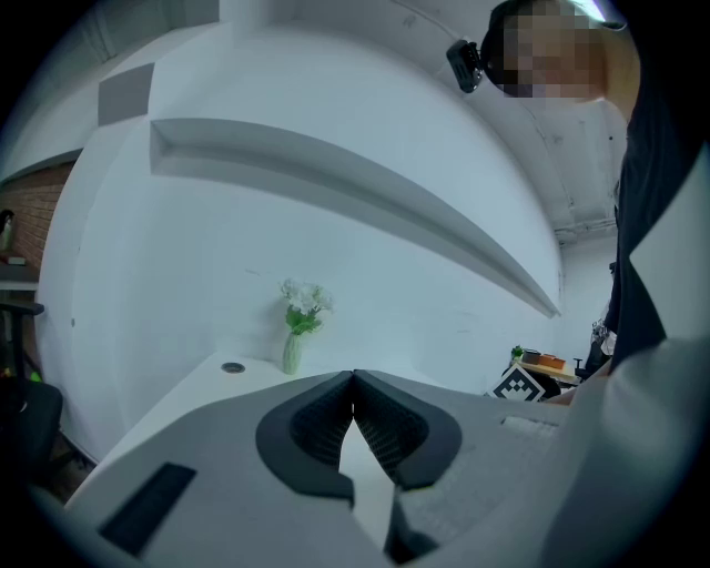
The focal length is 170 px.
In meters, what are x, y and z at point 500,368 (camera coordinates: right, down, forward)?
(1.300, 0.765, 1.122)

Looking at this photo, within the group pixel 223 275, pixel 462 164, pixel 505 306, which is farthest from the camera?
pixel 505 306

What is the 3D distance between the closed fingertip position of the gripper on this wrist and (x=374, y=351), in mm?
595

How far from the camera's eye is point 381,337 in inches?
26.37

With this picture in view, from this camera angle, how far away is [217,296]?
1.518 feet

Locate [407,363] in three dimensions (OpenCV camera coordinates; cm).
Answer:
(24.3, 37.3, 72.0)

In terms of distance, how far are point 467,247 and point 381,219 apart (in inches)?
24.71

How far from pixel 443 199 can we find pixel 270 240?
0.700 m

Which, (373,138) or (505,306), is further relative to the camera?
(505,306)

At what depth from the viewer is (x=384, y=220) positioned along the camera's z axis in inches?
27.37

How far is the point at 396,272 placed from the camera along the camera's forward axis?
70.4cm

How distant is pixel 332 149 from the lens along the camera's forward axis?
0.475 meters

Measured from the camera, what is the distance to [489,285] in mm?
1009

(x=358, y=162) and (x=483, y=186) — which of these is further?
(x=483, y=186)

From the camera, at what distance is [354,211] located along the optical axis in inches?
25.45

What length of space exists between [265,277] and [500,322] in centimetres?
160.6

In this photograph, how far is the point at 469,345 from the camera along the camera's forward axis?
2.993 feet

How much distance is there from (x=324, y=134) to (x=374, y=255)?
0.478 metres

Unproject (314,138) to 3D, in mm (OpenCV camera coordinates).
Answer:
(-132, -471, 433)

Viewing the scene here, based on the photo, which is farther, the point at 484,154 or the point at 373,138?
the point at 484,154

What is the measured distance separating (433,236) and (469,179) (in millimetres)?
398

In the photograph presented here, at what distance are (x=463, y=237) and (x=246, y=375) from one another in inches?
46.50

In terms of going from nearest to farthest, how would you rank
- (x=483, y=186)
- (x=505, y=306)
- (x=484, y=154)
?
(x=483, y=186), (x=484, y=154), (x=505, y=306)

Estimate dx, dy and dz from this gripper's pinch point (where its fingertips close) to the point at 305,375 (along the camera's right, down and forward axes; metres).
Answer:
(-0.166, 0.240, 0.372)

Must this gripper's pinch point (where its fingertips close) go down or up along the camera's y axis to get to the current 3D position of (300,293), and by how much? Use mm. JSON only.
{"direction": "up", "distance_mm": 29}

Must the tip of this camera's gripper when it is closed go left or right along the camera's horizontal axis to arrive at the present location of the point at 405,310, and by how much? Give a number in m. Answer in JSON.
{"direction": "right", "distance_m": 0.213}

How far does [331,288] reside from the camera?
23.66 inches
